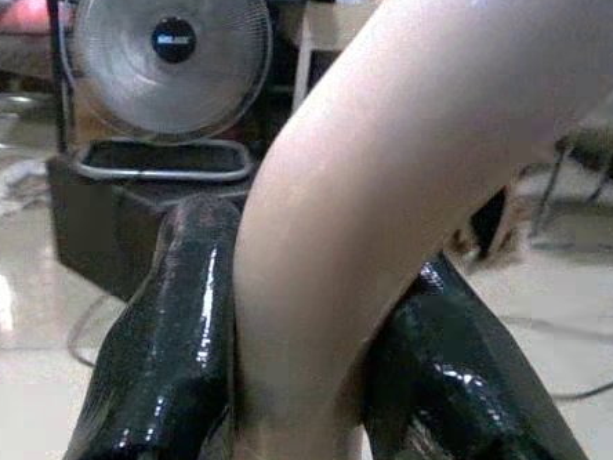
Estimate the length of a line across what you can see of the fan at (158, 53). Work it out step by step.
True size ≈ 42.0 cm
Edges: (62, 53), (269, 53)
Apparent size = 269 - 62 = 207 px
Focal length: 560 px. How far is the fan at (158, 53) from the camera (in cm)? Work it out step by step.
Depth = focal length × true size / apparent size = 560 × 42.0 / 207 = 113.6 cm
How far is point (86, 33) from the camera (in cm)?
108.8
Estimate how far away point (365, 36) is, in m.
0.068
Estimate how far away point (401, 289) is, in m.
0.065
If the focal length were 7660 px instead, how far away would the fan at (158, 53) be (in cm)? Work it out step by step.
Depth = focal length × true size / apparent size = 7660 × 42.0 / 207 = 1554.2 cm
